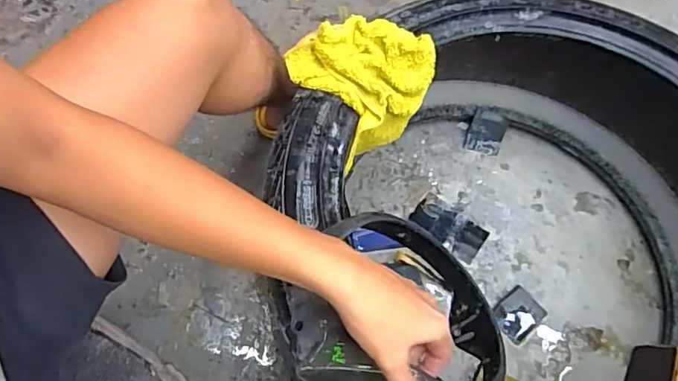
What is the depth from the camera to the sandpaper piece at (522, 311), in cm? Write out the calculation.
Edge pixels: (500, 298), (533, 331)
Real size across the line of sight ≈ 7.1 cm
Size in the image = √((533 - 500)² + (331 - 298)²) = 47 px
Focal length ≈ 530 px
Distance from the camera = focal length · real size / size in the image = 530 · 7.1 / 47 = 80.1 cm
